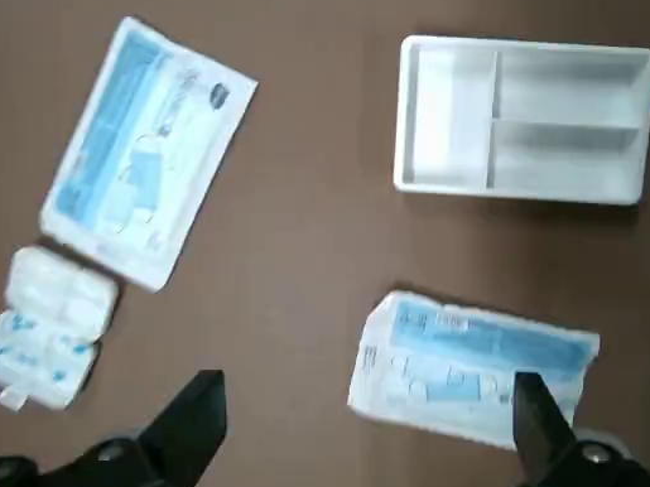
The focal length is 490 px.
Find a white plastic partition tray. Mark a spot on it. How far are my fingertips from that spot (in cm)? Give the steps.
Where the fingertips would meet: pixel (372, 379), depth: about 15.6 cm
White plastic partition tray: pixel (515, 119), depth: about 48.9 cm
Ahead = object depth - fingertip depth = 48.9 - 15.6 = 33.3 cm
Right of the fingertips: about 12.5 cm
Down from the fingertips: about -15.2 cm
Distance = sqrt(ahead^2 + right^2 + down^2) = sqrt(33.3^2 + 12.5^2 + (-15.2)^2) = 38.7 cm
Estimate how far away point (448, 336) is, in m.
0.509
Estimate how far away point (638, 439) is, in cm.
52.8
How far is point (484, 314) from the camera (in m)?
0.509
